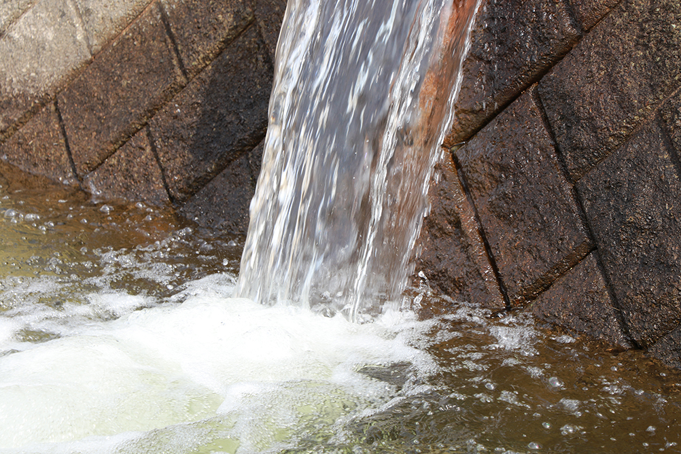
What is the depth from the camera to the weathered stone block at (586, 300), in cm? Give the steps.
Edge pixels: (590, 253), (629, 347)
Actual size across the view ~ 24.4 cm
Apparent size = sqrt((629 - 590)**2 + (347 - 253)**2) = 102 px
Focal length ~ 1610 px
Depth = focal length * actual size / apparent size = 1610 * 24.4 / 102 = 385.1 cm
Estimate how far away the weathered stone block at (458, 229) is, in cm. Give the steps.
Edge pixels: (442, 150), (497, 309)
Actual size across the view ~ 41.9 cm
Apparent size = sqrt((497 - 442)**2 + (309 - 150)**2) = 168 px
Depth = focal length * actual size / apparent size = 1610 * 41.9 / 168 = 401.5 cm
